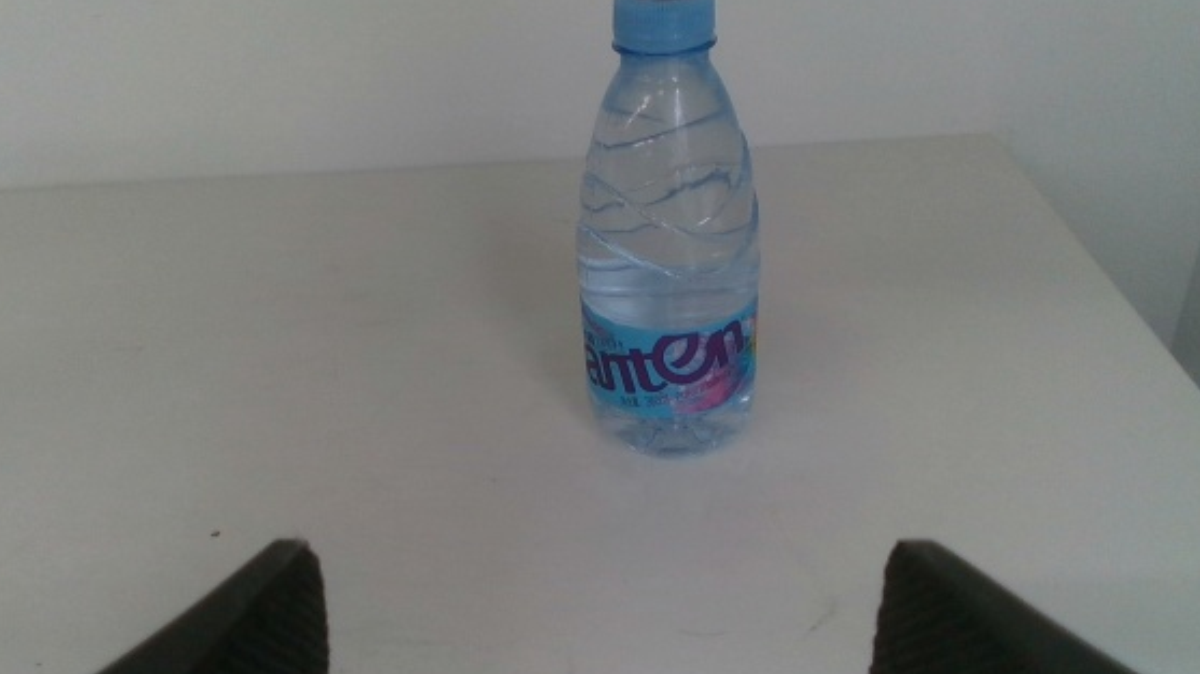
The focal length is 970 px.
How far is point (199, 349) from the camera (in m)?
0.466
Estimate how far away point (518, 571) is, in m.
0.330
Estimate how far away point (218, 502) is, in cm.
37.2
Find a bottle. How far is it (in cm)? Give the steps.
Position in the image: (668, 203)
Opposite edges: (580, 219), (757, 219)
Size in the image = 757 - 580 = 177 px
Physical size: about 5.9 cm
Distance from the camera = focal length * physical size / size in the image = 970 * 5.9 / 177 = 32.3 cm
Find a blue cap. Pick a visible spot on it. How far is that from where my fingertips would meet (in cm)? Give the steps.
Where the fingertips would meet: pixel (604, 603), depth: about 11.9 cm
Blue cap: pixel (664, 11), depth: about 28.3 cm
Ahead = object depth - fingertip depth = 28.3 - 11.9 = 16.4 cm
Right of the fingertips: about 2.6 cm
Down from the fingertips: about -12.8 cm
Straight-line distance = sqrt(ahead^2 + right^2 + down^2) = sqrt(16.4^2 + 2.6^2 + (-12.8)^2) = 21.0 cm
